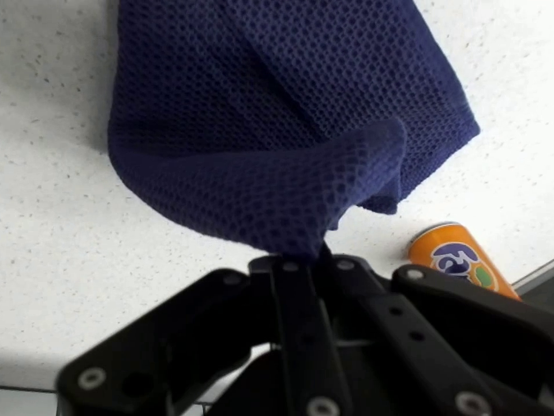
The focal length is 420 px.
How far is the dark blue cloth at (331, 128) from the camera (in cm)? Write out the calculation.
Physical span ≈ 24.4 cm
Endpoints: (108, 128), (478, 128)
Apparent span = 478 - 108 = 370 px
Depth = focal length * physical span / apparent span = 420 * 24.4 / 370 = 27.7 cm
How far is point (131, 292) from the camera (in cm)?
38.5
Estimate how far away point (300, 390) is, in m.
0.07
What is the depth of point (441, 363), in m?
0.08
